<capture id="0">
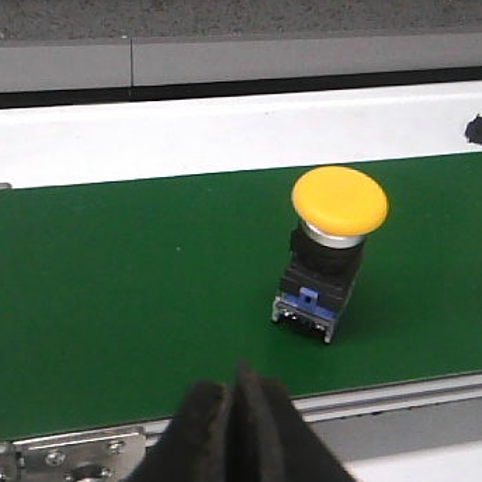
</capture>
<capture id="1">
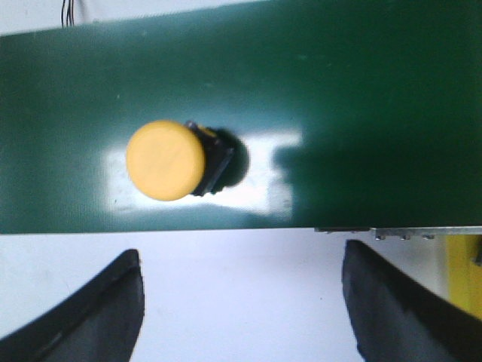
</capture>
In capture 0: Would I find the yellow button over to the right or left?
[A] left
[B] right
B
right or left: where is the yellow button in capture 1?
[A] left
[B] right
A
